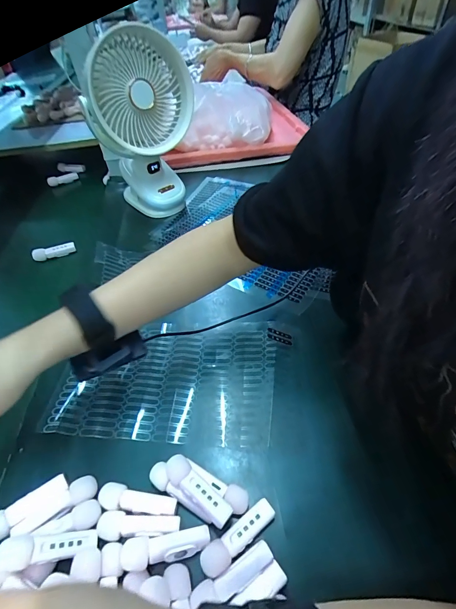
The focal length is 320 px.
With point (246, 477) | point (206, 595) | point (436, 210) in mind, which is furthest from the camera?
point (246, 477)

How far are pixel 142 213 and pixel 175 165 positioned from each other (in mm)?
189

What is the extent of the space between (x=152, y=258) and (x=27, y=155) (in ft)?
1.904

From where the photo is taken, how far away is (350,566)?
9.34 inches

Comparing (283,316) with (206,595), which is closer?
(206,595)

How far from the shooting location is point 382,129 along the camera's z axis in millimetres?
191

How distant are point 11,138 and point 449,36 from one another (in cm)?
80.5

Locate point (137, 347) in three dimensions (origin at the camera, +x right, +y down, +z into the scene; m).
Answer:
(-0.092, 0.044, 0.319)

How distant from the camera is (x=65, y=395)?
1.100 feet

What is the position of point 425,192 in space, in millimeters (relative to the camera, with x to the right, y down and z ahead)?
(98, -55, 156)

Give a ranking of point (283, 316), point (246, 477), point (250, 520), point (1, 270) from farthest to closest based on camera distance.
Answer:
point (1, 270) > point (283, 316) > point (246, 477) > point (250, 520)

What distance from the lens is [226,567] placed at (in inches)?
8.98

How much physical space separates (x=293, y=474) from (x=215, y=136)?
0.694 meters

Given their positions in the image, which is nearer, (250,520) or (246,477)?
(250,520)

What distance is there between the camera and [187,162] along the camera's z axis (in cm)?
72.1

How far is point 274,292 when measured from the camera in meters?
0.437

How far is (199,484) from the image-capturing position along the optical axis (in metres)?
0.252

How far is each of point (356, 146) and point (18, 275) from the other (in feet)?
1.716

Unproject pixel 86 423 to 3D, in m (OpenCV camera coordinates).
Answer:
(-0.141, 0.119, 0.314)

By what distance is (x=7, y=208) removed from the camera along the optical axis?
0.717 metres

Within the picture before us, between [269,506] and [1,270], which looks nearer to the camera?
[269,506]

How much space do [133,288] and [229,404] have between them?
0.497ft

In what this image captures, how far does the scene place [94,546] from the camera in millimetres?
235
